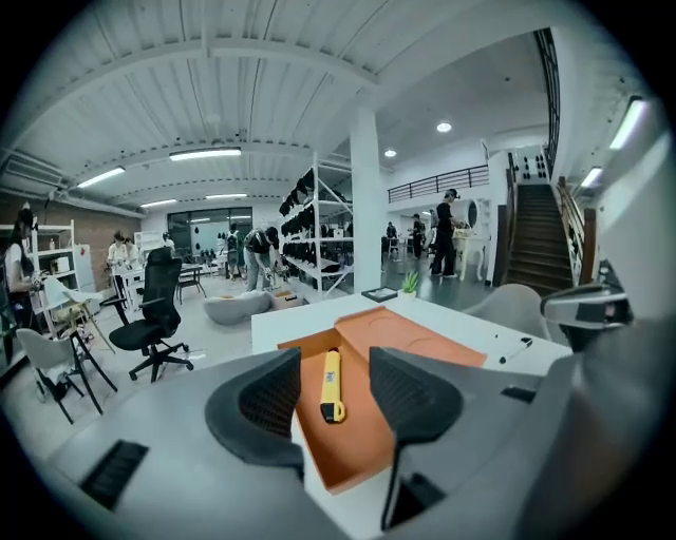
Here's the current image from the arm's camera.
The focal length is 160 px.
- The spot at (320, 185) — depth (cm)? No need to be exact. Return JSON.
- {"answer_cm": 168}
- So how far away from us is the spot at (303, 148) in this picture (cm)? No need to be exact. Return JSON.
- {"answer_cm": 277}
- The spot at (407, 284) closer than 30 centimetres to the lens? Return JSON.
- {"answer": false}
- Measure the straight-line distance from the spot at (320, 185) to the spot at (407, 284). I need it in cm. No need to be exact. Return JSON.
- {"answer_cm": 159}
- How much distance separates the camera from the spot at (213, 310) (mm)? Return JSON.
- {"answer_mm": 1757}
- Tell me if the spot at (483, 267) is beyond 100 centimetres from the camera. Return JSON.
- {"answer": true}
